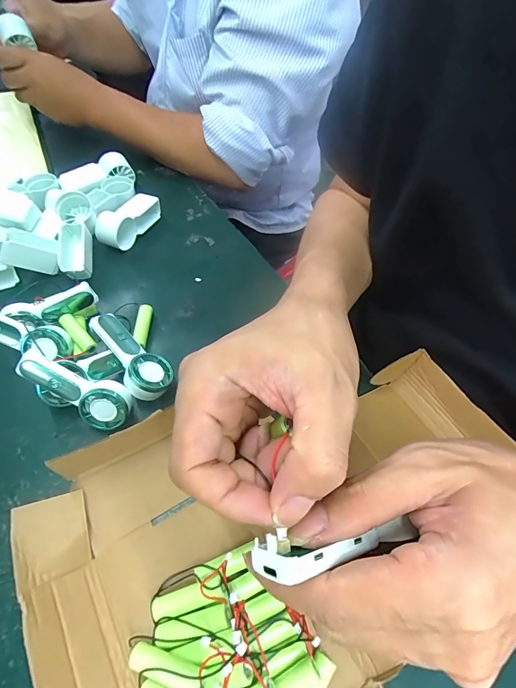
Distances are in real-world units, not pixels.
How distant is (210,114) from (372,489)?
50.3 centimetres

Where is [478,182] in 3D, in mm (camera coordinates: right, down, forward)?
(130, -95, 219)

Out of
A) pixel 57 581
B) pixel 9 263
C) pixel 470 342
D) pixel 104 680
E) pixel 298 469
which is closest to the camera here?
pixel 298 469

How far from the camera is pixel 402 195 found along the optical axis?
26.8cm

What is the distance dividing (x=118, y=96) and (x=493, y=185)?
551 millimetres

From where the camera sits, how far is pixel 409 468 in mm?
158

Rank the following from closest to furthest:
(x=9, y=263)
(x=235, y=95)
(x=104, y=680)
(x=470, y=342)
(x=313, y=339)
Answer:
(x=313, y=339), (x=104, y=680), (x=470, y=342), (x=9, y=263), (x=235, y=95)

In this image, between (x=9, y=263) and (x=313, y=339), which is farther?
(x=9, y=263)

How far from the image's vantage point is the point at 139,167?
55.1 cm

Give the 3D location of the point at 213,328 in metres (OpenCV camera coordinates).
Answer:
(-0.048, -0.017, 0.403)

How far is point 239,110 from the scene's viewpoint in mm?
475

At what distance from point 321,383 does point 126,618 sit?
0.224 meters

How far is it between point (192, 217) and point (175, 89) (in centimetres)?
22.2

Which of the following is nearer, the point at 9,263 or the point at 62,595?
the point at 62,595

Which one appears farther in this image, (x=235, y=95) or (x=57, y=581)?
(x=235, y=95)

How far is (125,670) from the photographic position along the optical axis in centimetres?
23.7

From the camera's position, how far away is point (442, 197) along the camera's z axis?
9.40 inches

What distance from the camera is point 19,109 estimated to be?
0.677 metres

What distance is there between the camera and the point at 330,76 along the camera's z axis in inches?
18.30

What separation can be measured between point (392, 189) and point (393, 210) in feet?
0.052

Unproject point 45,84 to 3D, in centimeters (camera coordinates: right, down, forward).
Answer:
(-29.6, -36.3, 51.4)

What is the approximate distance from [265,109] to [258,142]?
39 millimetres

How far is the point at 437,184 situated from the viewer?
23.7 cm
